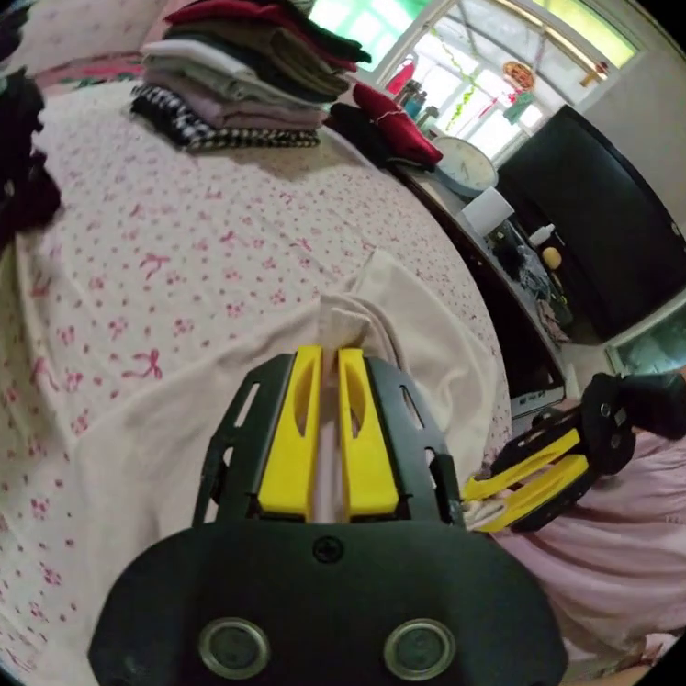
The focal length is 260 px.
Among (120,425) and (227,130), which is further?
(227,130)

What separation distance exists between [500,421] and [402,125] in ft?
2.64

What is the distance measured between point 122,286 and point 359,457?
24.9cm

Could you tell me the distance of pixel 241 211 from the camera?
30.4cm

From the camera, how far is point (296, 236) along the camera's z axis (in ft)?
1.10

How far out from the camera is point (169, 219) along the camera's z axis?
9.44 inches

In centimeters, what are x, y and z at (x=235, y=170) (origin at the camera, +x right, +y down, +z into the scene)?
(-16.9, -28.0, 34.3)

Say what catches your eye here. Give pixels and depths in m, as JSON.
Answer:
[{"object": "bow-print bedsheet", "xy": [162, 253], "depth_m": 0.218}]

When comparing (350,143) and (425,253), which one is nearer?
(425,253)

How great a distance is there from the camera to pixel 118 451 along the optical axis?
107mm

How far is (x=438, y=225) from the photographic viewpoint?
69.0cm

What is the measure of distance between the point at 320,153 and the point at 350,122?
267mm

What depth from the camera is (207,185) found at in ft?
0.97

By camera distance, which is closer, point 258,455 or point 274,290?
point 258,455

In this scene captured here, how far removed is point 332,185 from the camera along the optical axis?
0.47 m

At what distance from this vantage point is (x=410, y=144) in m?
0.62

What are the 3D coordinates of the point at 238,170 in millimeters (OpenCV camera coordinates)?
(-166, -282, 347)

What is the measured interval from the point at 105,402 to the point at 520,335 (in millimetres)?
1038
